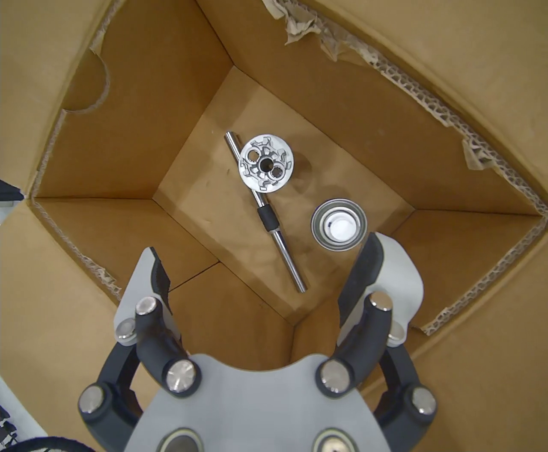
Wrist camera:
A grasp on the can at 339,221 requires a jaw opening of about 4.3 centimeters.
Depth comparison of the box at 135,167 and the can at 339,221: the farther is the box.
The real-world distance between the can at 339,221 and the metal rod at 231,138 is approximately 17.8 centimeters.
